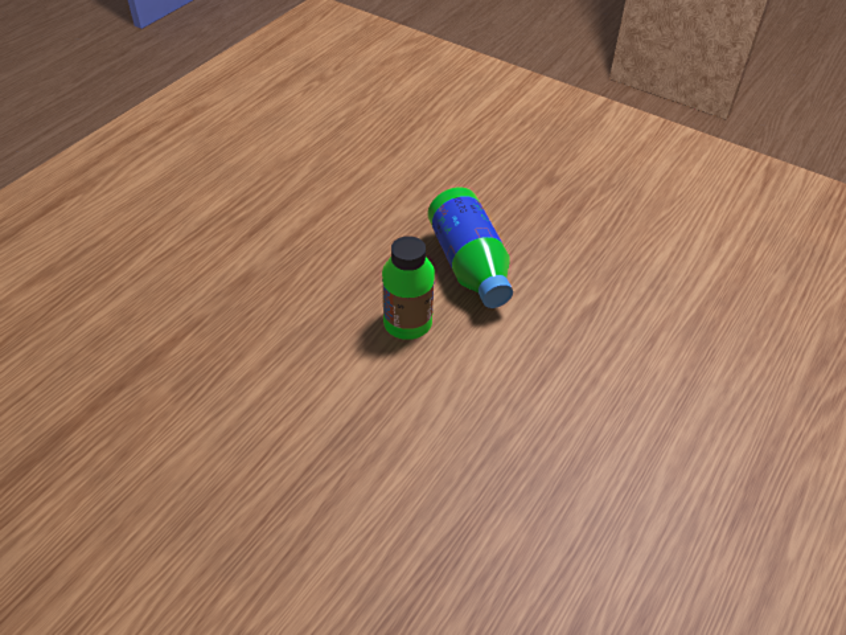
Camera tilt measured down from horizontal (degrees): 48
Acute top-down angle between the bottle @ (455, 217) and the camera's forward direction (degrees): 19
